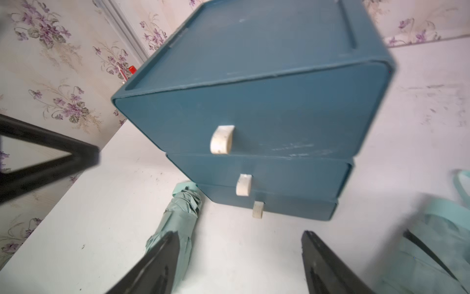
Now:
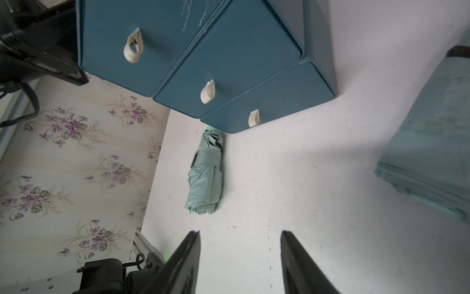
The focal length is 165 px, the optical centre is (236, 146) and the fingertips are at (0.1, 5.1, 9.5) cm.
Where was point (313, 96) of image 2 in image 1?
[315, 215]
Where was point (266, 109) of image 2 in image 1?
[271, 206]
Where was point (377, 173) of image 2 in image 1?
out of view
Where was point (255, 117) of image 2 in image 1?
[261, 210]
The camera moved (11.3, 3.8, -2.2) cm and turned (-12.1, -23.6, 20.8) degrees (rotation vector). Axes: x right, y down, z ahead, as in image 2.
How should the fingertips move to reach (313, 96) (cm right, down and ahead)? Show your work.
In image 1: (315, 215)
Lens distortion: small
With the camera's turn undone = (315, 215) rotated by (12.1, 23.6, -20.8) degrees = (440, 139)
Shift in x = 440 - 313 = 127 px
Pixels from centre = 440 - 236 = 204 px
Depth = (focal length * move right - pixels from centre * move ahead) / shift = (165 * 11.3 - 204 * (-2.2)) / 127 = (1864.5 - (-448.8)) / 127 = 2313.3 / 127 = 18.2 cm
Right of the camera ≈ 8.5 cm
Down from the camera ≈ -5.1 cm
From the fingertips = (right, down, depth) - fingertips = (8.5, -5.1, 18.2) - (0.1, 5.1, 9.5) = (8.4, -10.2, 8.7) cm
Between the fingers? no
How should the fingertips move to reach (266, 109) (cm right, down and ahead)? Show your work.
In image 1: (271, 206)
Lens distortion: small
With the camera's turn undone = (271, 206) rotated by (12.1, 23.6, -20.8) degrees = (366, 145)
Shift in x = 366 - 266 = 100 px
Pixels from centre = 366 - 236 = 130 px
Depth = (focal length * move right - pixels from centre * move ahead) / shift = (165 * 11.3 - 130 * (-2.2)) / 100 = (1864.5 - (-286)) / 100 = 2150.5 / 100 = 21.5 cm
Right of the camera ≈ 3.9 cm
Down from the camera ≈ -4.4 cm
From the fingertips = (right, down, depth) - fingertips = (3.9, -4.4, 21.5) - (0.1, 5.1, 9.5) = (3.8, -9.5, 12.0) cm
Between the fingers? no
